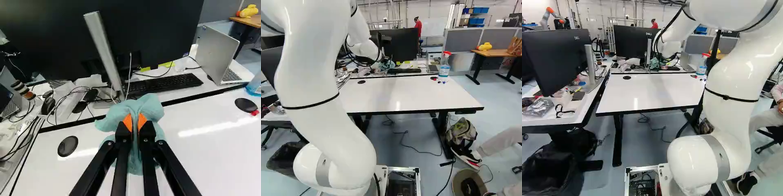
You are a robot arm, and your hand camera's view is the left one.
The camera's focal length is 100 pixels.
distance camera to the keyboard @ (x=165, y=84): 54.9 cm
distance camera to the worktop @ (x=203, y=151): 33.6 cm
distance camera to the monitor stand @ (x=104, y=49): 31.7 cm
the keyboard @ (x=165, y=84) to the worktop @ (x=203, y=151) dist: 35.0 cm
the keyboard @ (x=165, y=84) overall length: 39.8 cm
